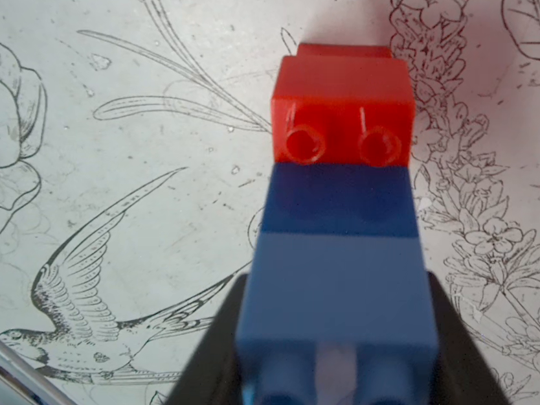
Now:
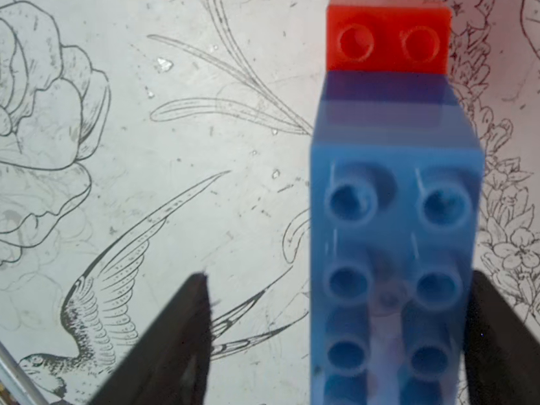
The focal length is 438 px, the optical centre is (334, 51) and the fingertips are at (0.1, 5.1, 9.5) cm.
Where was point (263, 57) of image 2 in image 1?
[211, 53]
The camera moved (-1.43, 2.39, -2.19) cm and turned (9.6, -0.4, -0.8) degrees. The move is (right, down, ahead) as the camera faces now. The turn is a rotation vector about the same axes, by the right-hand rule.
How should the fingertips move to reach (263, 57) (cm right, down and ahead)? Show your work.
In image 1: (211, 53)
Lens distortion: small
Corrected for the turn = (211, 53) rotated by (-9.6, 0.4, 0.8) degrees = (212, 125)
Disparity in y = 125 - 57 = 68 px
Pixels from centre = 125 - 51 = 74 px
Depth = (focal length · move down - pixels from centre · move ahead) / disparity = (438 · 2.39 - 74 · (-2.19)) / 68 = (1046.82 - (-162.06)) / 68 = 1208.88 / 68 = 17.8 cm
Right of the camera = (x - centre x) · depth / focal length = (263 - 334) · 17.8 / 438 = -2.9 cm
Down from the camera = (y - centre y) · depth / focal length = (57 - 51) · 17.8 / 438 = 0.2 cm
From the fingertips = (right, down, depth) - fingertips = (-2.9, 0.2, 17.8) - (0.1, 5.1, 9.5) = (-3.0, -4.9, 8.3) cm
Between the fingers? no
